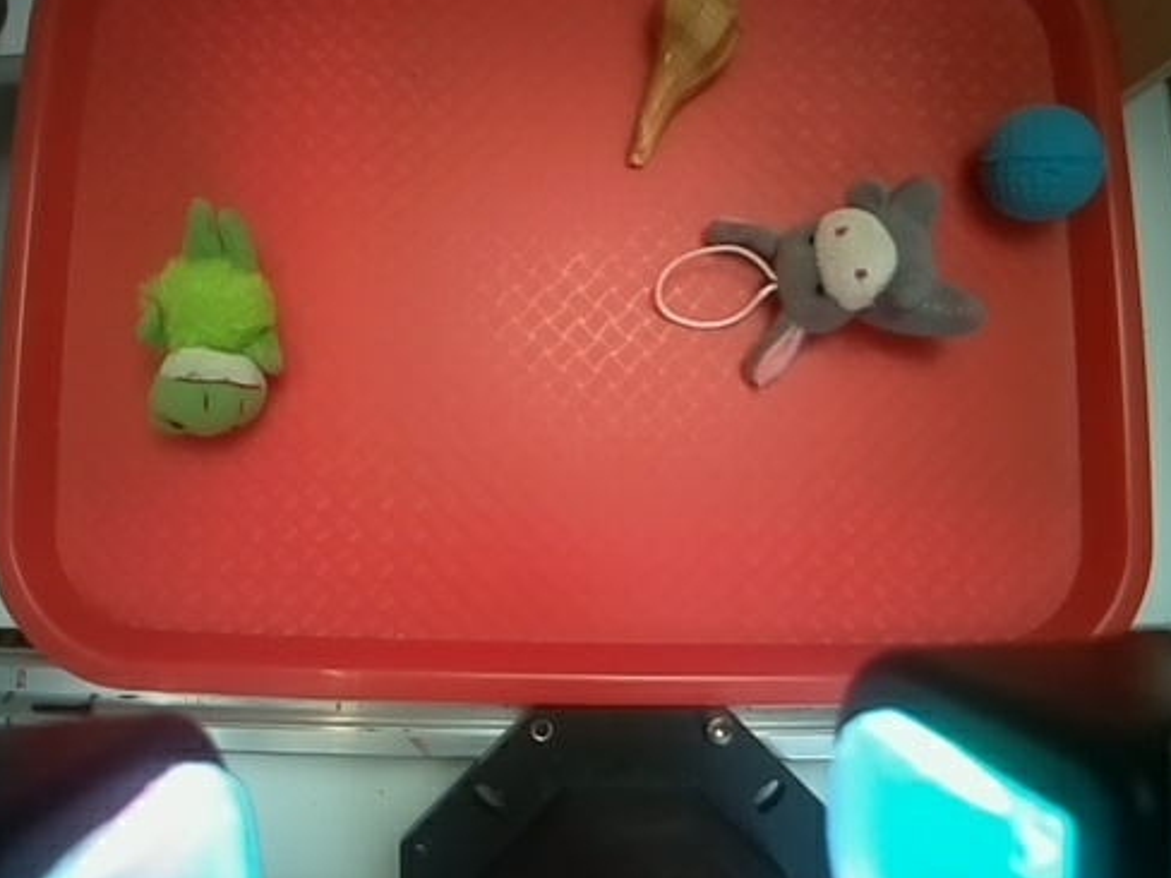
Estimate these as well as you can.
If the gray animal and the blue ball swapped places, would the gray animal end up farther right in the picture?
yes
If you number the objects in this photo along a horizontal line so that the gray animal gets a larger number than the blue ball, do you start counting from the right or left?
right
